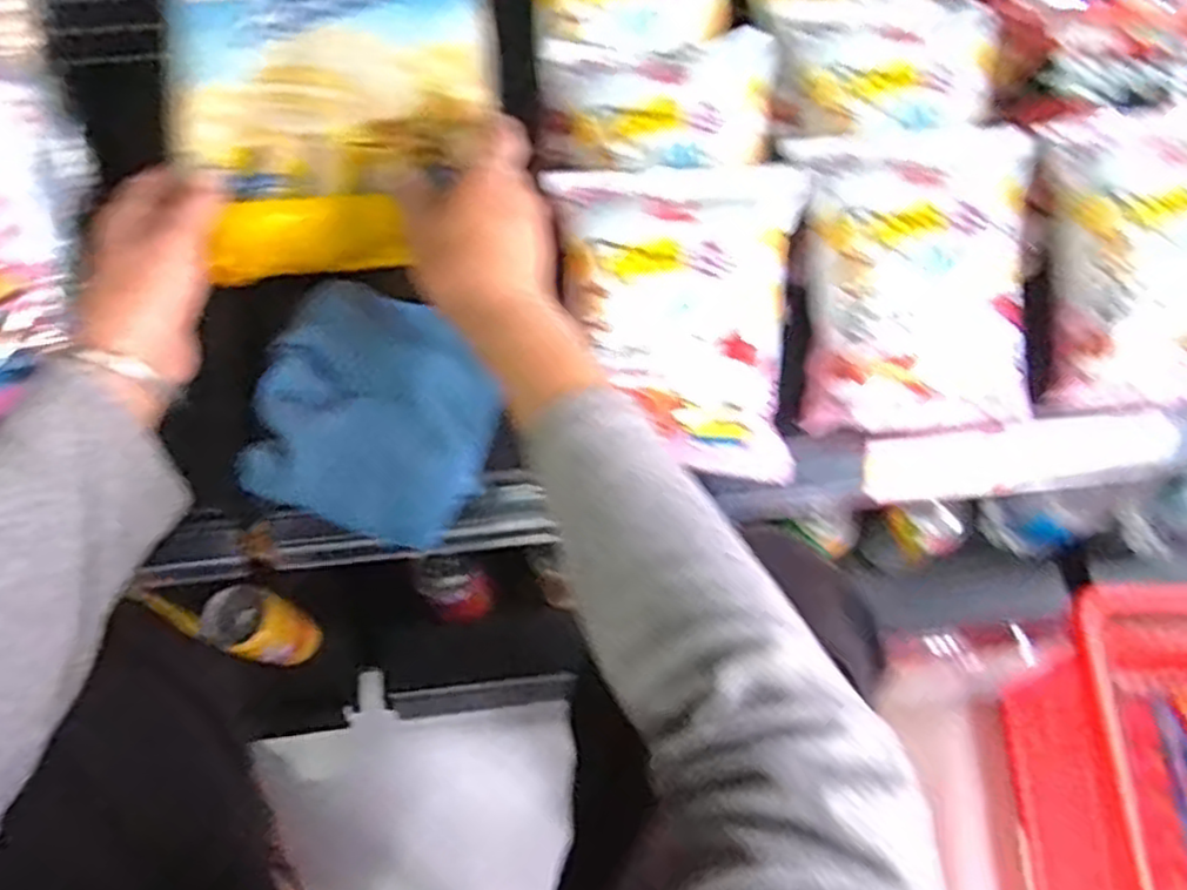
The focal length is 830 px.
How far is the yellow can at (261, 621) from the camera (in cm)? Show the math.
Edges: (205, 602), (317, 653)
True size ≈ 10.5 cm
Size in the image = √((317 − 205)² + (653 − 602)²) = 123 px
Distance = focal length × true size / size in the image = 830 × 10.5 / 123 = 70.9 cm
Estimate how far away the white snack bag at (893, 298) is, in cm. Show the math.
Edges: (907, 132), (907, 433)
True size ≈ 17.9 cm
Size in the image = 433 − 132 = 301 px
Distance = focal length × true size / size in the image = 830 × 17.9 / 301 = 49.4 cm
